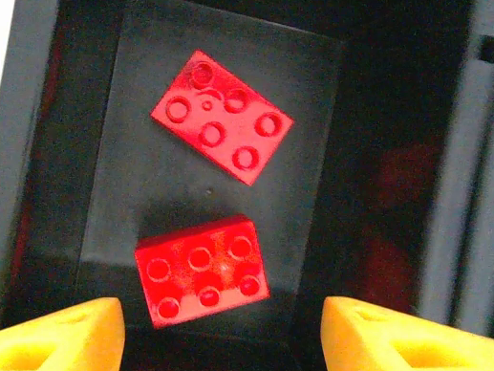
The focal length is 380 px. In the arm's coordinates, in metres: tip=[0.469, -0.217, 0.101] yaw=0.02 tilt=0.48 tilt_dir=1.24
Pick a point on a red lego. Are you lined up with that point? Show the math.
Red lego: at (223, 118)
Where the gripper would land: (197, 267)
Offset right in the picture ≈ 0.011 m
Offset up in the picture ≈ 0.058 m
Picture right, in the arm's axes = (cos(yaw), sin(yaw)) = (cos(0.02), sin(0.02)) = (1.000, 0.020)
Picture up, in the arm's axes = (-sin(yaw), cos(yaw)) = (-0.020, 1.000)
Move = offset right × picture right + offset up × picture up = 0.011 × (1.000, 0.020) + 0.058 × (-0.020, 1.000) = (0.010, 0.058) m
New position = tip + move = (0.469, -0.217) + (0.010, 0.058) = (0.479, -0.159) m
Length of the move = √(0.010² + 0.058²) = 0.059 m
Lined up (within 0.02 m)? 0.059 ≥ 0.02, so no
